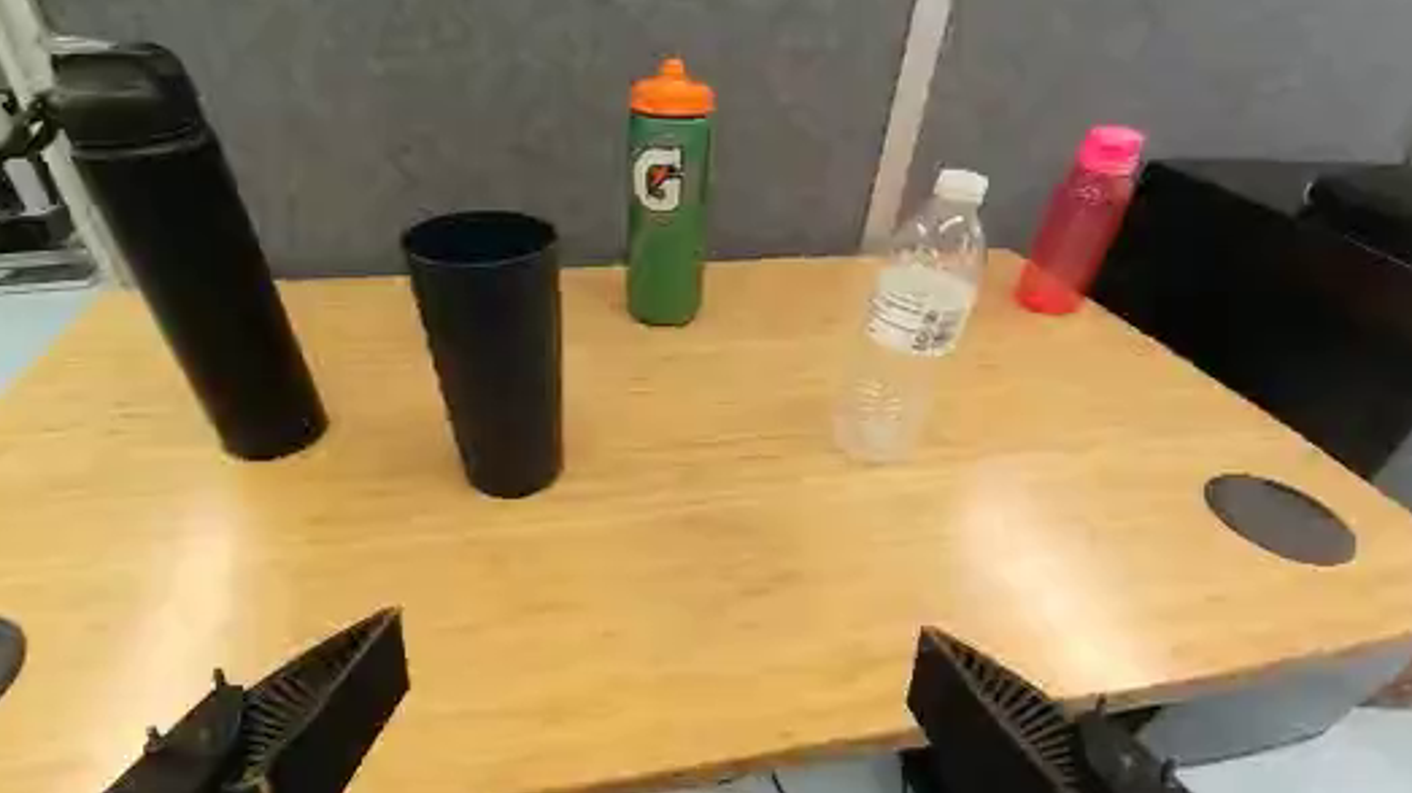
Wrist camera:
Q1. how wide would u say the green bottle at (670, 106) is
Measure in centimetres. Leave out the unit.
A1. 6.7

Q2. how wide would u say the black tumbler at (484, 268) is
Measure in centimetres. Leave out the unit.
A2. 7.7

Q3. how wide would u say the pink bottle at (1083, 209) is
Measure in centimetres. Leave out the unit.
A3. 6.6

